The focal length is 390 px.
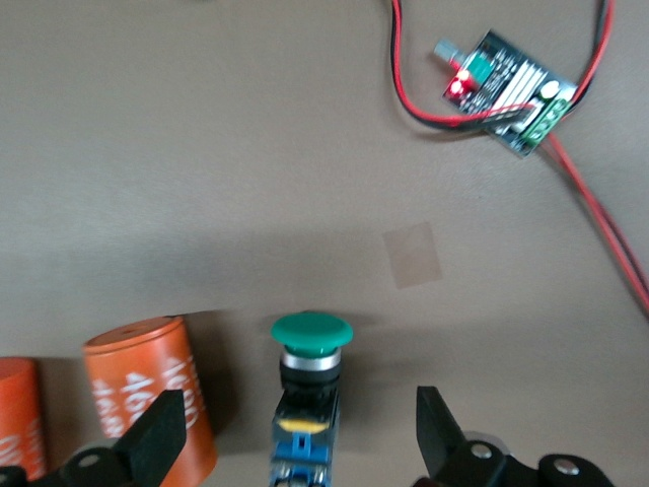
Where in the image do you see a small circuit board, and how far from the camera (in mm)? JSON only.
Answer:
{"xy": [504, 89], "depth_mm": 177}

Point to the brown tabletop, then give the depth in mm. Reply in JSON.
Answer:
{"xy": [203, 151], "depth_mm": 203}

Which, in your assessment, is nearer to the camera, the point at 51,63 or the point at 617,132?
the point at 617,132

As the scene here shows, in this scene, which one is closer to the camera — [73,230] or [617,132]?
[617,132]

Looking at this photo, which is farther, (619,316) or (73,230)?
(73,230)

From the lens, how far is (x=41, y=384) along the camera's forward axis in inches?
8.97

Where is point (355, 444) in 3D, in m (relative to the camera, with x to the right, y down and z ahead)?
(0.015, 0.105, 0.209)

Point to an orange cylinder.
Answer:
(152, 391)

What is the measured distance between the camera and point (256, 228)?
0.669ft

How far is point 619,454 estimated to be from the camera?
19.4cm

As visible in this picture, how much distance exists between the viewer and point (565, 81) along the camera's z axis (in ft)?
0.56

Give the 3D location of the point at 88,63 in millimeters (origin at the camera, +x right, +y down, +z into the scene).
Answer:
(-126, -97, 205)

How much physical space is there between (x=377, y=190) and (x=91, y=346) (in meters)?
0.15

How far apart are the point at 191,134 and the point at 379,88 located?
99 mm

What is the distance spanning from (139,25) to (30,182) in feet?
0.34

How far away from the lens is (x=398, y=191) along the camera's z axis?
194mm

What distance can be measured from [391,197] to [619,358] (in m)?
0.14

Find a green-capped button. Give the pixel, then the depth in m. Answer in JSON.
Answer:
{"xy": [309, 346], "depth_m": 0.177}

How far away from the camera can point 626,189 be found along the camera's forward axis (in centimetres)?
18.2

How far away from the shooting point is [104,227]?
0.21 metres

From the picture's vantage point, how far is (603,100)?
179 millimetres
